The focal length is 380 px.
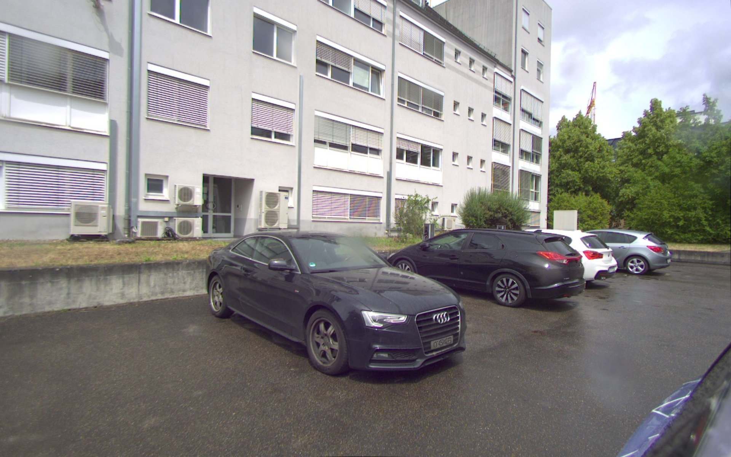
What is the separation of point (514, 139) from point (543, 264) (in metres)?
23.7

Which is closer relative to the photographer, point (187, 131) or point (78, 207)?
point (78, 207)

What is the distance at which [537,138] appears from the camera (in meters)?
31.6

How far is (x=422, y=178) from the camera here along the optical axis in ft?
69.5

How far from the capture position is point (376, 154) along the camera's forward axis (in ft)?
61.2

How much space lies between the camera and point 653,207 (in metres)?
23.8

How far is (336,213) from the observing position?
1686cm

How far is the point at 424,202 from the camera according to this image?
686 inches

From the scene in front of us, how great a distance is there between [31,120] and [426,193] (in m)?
16.8

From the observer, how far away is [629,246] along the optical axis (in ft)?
42.7

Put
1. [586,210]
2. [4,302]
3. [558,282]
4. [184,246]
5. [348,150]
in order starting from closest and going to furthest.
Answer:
[4,302]
[558,282]
[184,246]
[348,150]
[586,210]

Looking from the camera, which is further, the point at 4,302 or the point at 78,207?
the point at 78,207

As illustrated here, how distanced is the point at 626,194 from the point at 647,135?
270 inches

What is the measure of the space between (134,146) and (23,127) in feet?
8.14

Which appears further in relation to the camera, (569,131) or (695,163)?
(569,131)

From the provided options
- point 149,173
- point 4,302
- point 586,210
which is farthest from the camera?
point 586,210

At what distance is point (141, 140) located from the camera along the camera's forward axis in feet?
37.5

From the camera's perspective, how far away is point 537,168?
31797mm

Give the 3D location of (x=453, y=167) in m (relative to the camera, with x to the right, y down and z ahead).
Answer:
(5.67, -3.31, 23.04)

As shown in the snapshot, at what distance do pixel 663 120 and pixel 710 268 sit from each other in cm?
3002

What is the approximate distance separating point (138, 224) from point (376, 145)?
11.0m

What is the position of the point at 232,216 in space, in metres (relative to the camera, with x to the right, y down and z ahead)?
(-5.14, -0.32, 15.22)

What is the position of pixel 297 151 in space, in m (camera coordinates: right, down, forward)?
(-2.55, -2.83, 15.27)
